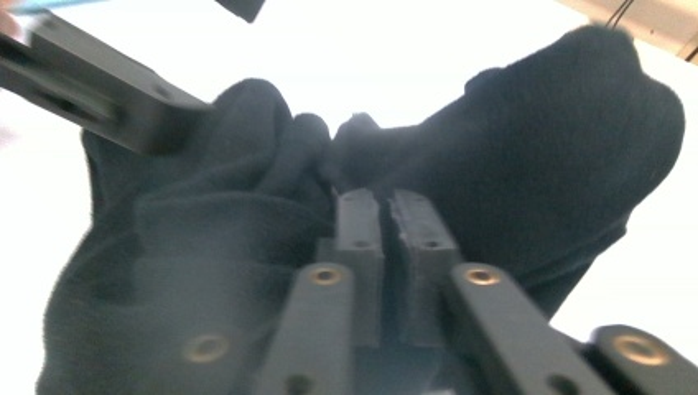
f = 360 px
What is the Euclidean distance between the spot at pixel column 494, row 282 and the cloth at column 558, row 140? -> 4.9 cm.
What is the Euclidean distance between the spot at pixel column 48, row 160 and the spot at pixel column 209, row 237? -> 13.2 cm.
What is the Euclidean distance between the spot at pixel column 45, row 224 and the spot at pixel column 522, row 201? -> 17.7 cm.
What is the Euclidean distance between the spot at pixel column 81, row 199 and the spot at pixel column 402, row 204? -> 14.2 cm.
